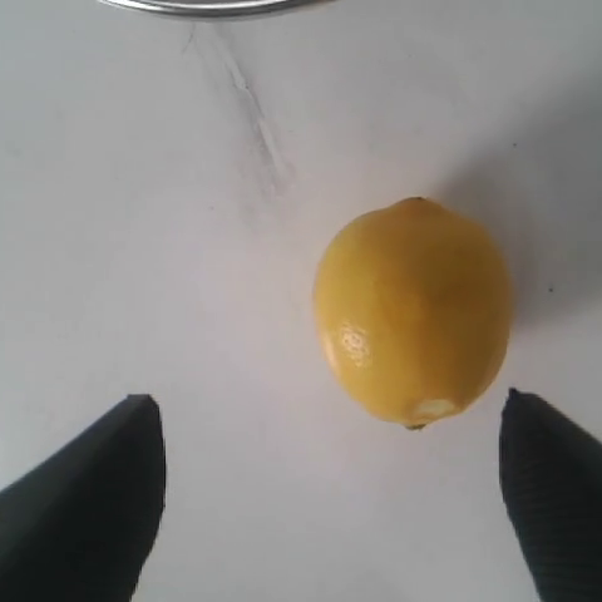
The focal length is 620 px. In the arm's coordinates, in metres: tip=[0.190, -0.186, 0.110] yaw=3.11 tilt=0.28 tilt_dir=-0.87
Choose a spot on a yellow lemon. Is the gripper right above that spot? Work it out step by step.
Yellow lemon: pixel (413, 311)
Going straight down, the gripper lands at: (362, 367)
Gap right in the image ≈ 0.013 m
Gap up in the image ≈ 0.017 m
Image right, in the arm's axes = (cos(yaw), sin(yaw)) = (cos(3.11), sin(3.11)) = (-1.000, 0.032)
Image up, in the arm's axes = (-sin(yaw), cos(yaw)) = (-0.032, -1.000)
Move = gap right · image right + gap up · image up = 0.013 · (-1.000, 0.032) + 0.017 · (-0.032, -1.000) = (-0.014, -0.017) m
Target = tip + move = (0.190, -0.186) + (-0.014, -0.017) = (0.176, -0.203) m
Distance to move = √((-0.014)² + (-0.017)²) = 0.022 m
Lined up (within 0.02 m)? 0.022 ≥ 0.02, so no
